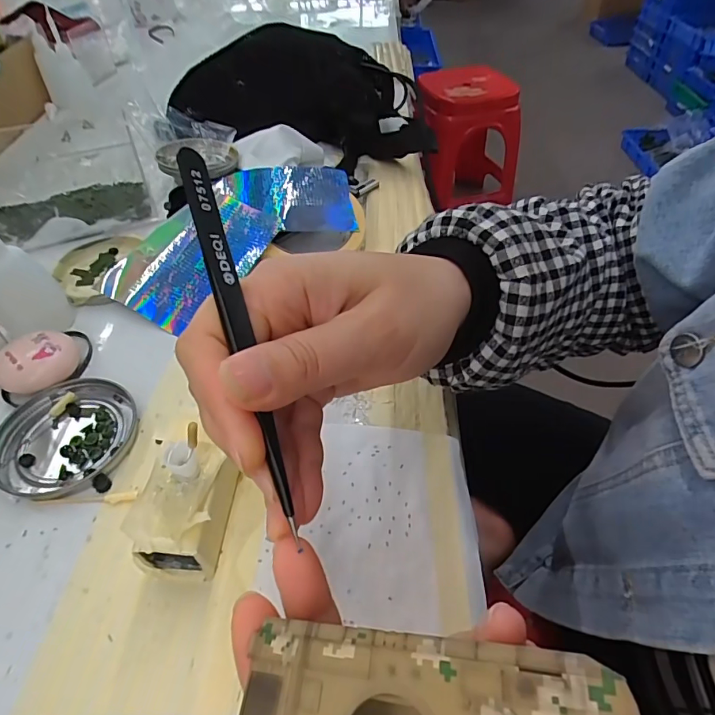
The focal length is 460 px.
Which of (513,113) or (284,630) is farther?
(513,113)

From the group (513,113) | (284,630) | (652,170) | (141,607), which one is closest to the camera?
(284,630)

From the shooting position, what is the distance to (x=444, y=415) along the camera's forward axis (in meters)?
0.285

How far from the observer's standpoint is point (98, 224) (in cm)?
42.2

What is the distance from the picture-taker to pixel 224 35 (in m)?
1.075

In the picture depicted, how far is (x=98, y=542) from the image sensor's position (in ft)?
0.783

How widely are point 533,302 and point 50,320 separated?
0.329 metres

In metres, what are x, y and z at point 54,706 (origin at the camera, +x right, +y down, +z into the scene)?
(-0.126, 0.146, 0.192)

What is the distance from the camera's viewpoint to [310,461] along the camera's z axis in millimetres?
175

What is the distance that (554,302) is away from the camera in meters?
0.219

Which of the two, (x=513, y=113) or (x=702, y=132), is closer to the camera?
(x=513, y=113)

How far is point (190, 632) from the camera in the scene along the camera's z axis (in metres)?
0.210

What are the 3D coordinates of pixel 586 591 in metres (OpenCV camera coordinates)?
(0.140, 0.143, 0.281)

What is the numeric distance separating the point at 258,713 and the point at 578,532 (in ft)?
0.816

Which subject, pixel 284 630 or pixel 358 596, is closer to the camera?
pixel 284 630

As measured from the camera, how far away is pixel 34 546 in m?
0.238

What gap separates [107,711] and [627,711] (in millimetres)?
203

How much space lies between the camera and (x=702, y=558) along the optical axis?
20.7 cm

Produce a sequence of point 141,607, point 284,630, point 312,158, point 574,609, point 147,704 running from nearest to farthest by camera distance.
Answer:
point 284,630, point 147,704, point 141,607, point 574,609, point 312,158

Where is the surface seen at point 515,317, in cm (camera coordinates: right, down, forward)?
(7.1, -1.8, 20.8)

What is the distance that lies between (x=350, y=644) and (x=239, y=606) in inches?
1.61

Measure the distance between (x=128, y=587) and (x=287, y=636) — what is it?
136mm

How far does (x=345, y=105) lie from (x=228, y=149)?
0.450 ft
